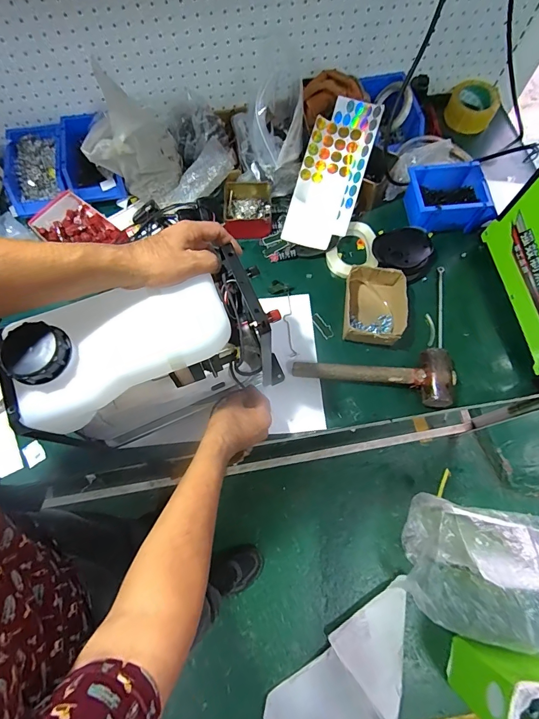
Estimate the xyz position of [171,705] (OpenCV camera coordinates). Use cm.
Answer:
(-29.9, 105.2, 110.8)

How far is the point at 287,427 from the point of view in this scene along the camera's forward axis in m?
0.653

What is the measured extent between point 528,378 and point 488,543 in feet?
1.797

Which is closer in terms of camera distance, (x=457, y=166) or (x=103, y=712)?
(x=103, y=712)

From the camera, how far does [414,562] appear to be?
1098 mm

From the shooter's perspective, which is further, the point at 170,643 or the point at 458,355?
the point at 458,355

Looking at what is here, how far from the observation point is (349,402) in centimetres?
66.4

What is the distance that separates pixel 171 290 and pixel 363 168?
523mm

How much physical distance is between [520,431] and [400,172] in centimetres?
105.8

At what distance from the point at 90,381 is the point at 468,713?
1.472 meters

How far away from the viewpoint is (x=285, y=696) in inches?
43.34

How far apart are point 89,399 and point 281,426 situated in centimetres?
33.5

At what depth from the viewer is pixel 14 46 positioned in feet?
2.211

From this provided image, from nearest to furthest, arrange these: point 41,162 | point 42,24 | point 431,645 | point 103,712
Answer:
point 103,712, point 42,24, point 41,162, point 431,645

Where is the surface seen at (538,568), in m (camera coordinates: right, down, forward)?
(0.669, 0.520, 0.910)

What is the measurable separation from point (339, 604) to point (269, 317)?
1126mm

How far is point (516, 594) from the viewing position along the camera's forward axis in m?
0.903

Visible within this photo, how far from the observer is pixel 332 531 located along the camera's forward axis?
4.092 feet

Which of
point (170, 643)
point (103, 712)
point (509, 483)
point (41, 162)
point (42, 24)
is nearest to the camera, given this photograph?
point (103, 712)

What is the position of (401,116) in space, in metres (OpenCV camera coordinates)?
(0.289, -0.533, 0.817)

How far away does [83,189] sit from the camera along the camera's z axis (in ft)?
2.539

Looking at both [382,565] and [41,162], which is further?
[382,565]

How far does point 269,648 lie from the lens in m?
1.151
